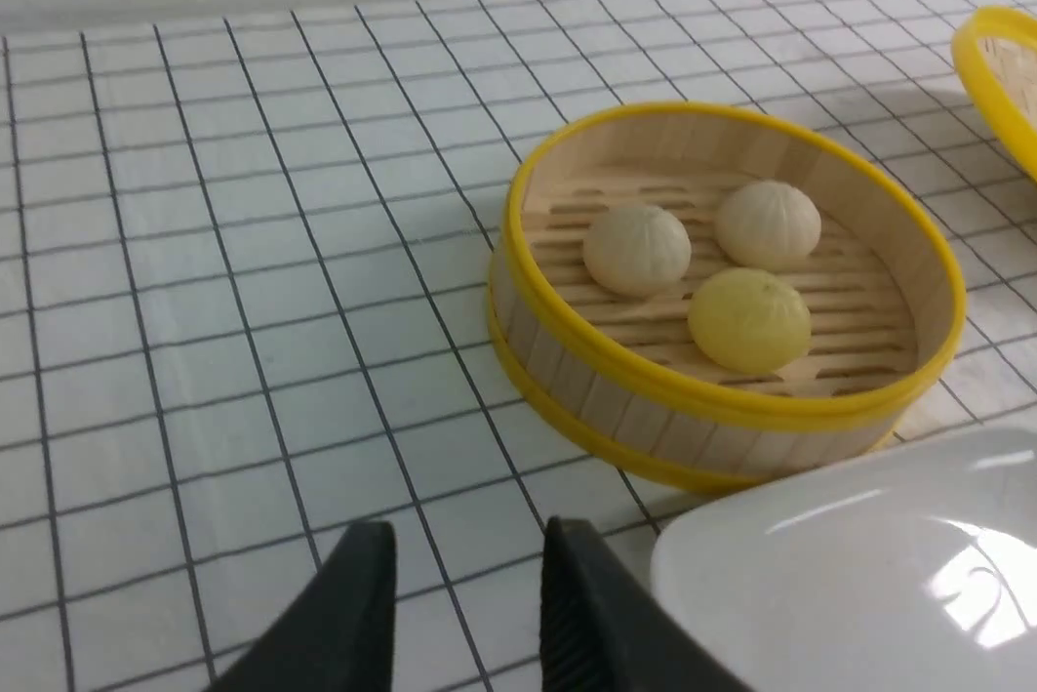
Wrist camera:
i need to know: does the steamer basket at <710, 429> go farther from the camera or closer to the camera when it's moved to the yellow-rimmed woven lid at <1005, 41>?

Farther

Looking at the picture, would you say the yellow-rimmed woven lid at <1005, 41> is left or right of the steamer basket at <710, 429>?

Right

In the robot's view, is the steamer basket at <710, 429> wider than 110 mm? True or false?

True

The direction from the steamer basket at <710, 429> to the yellow-rimmed woven lid at <1005, 41> in the image: down or up?

Up

